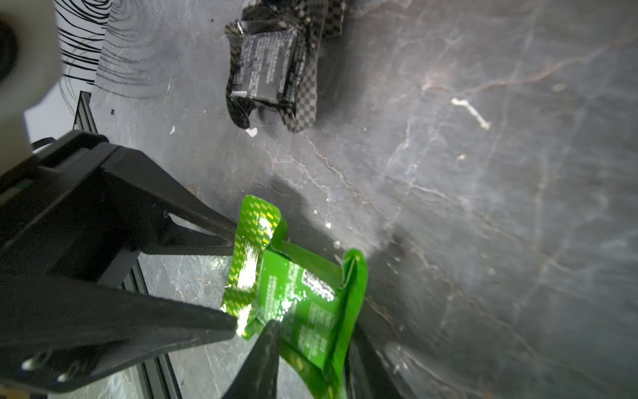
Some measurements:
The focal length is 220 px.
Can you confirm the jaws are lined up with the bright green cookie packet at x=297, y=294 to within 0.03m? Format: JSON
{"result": true}
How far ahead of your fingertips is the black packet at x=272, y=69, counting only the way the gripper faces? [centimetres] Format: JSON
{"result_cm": 6.2}
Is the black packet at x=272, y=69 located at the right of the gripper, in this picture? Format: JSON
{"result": false}
